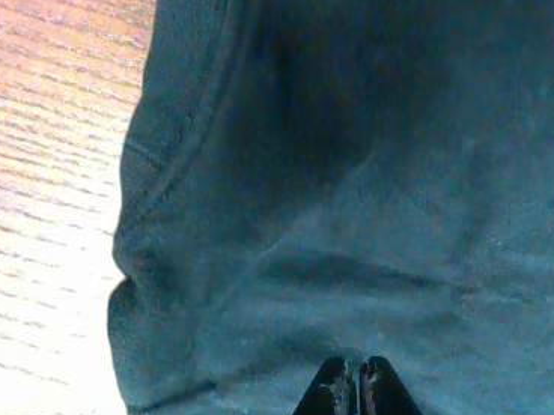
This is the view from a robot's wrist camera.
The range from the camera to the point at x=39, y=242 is one hundred fifty-two millimetres.
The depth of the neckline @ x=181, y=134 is one hundred forty-one millimetres.
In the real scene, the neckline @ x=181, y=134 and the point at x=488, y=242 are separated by ninety-five millimetres, point to point.
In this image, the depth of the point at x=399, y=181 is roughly one hundred thirty-seven millimetres.
